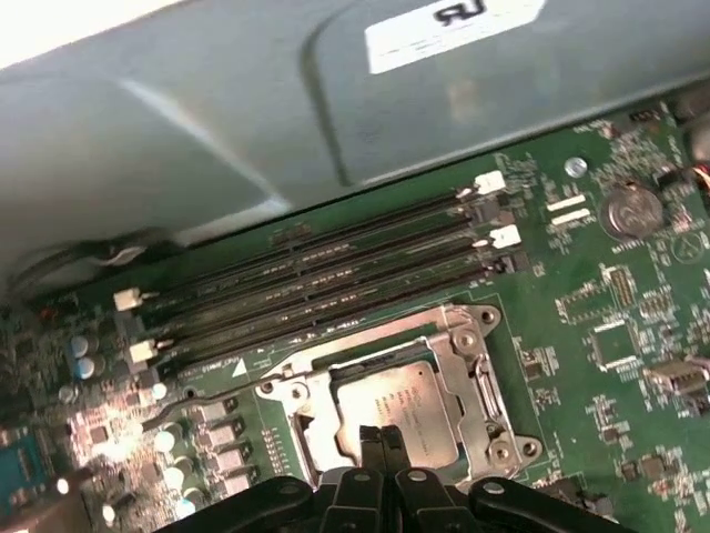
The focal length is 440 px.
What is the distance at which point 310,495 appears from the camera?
100 millimetres

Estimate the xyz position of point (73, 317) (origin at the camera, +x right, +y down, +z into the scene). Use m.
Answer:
(-0.119, 0.019, 0.183)

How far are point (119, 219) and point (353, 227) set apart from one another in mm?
83

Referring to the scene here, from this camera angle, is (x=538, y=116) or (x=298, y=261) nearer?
(x=538, y=116)

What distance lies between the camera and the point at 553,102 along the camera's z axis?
143 millimetres

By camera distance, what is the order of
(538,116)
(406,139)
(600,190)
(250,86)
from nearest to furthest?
1. (250,86)
2. (406,139)
3. (538,116)
4. (600,190)

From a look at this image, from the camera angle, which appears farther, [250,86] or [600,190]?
[600,190]

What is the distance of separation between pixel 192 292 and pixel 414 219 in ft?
0.312

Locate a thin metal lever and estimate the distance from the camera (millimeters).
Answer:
[208,399], 178 millimeters

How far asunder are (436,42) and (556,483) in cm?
17.3

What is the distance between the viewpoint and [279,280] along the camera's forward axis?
0.583 feet

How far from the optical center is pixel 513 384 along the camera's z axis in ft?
0.578

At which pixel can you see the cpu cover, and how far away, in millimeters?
[460, 353], 173 millimeters

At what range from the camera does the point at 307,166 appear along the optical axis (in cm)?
12.4

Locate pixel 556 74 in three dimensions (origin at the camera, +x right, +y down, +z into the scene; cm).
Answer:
(5.3, -5.2, 11.5)

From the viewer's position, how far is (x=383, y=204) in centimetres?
17.7

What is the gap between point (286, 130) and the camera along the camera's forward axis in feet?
0.306

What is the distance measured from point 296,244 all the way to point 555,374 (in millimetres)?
116

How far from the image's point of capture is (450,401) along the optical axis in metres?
0.170
